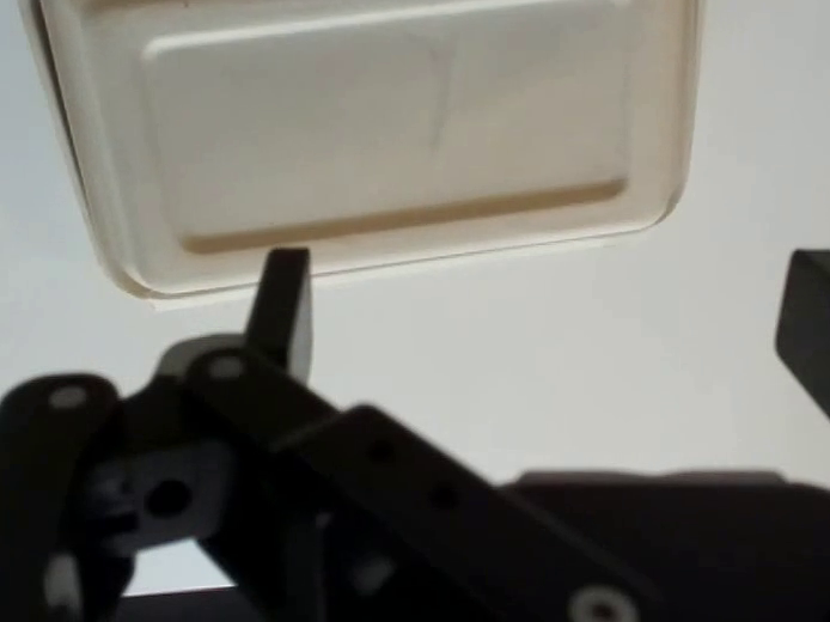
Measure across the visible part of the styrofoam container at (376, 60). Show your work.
Real span ≈ 22.4 cm
Opposite edges: (61, 117), (695, 28)
Apparent span = √((695 − 61)² + (117 − 28)²) = 640 px
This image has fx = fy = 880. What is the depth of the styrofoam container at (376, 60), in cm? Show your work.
Depth = focal length × real span / apparent span = 880 × 22.4 / 640 = 30.8 cm
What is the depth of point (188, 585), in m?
0.49
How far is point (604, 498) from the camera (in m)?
0.09
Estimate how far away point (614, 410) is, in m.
0.47
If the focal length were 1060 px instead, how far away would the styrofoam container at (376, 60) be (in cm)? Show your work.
Depth = focal length × real span / apparent span = 1060 × 22.4 / 640 = 37.1 cm
